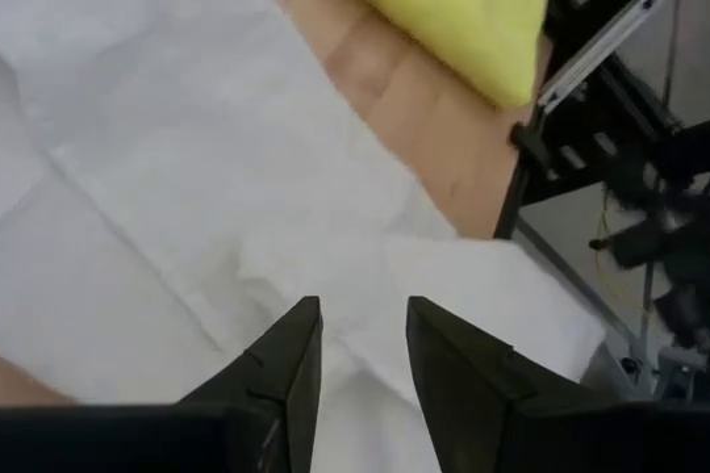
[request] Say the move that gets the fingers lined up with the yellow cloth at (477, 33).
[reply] 4.5 inches to the right; 3.9 inches up
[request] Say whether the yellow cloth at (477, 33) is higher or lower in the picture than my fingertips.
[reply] Higher
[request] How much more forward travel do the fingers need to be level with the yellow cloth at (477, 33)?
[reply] Approximately 11.8 inches
